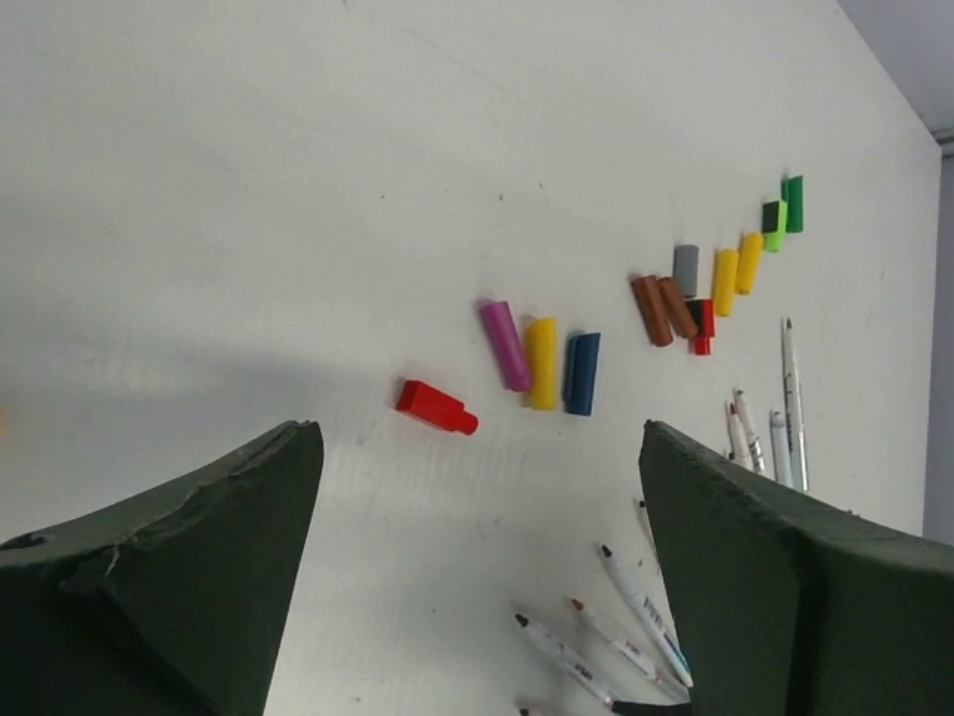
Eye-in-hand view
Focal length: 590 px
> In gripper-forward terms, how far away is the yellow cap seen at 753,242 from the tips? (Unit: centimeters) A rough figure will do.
23 centimeters
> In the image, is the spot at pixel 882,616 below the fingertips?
Yes
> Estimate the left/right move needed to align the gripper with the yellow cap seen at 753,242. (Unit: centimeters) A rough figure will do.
18 centimeters right
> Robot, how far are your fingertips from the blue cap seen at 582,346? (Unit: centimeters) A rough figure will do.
15 centimeters
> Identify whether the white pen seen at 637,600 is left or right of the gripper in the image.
Right
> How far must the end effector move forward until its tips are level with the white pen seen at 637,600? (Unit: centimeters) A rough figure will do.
2 centimeters
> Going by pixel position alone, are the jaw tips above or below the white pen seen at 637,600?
Above
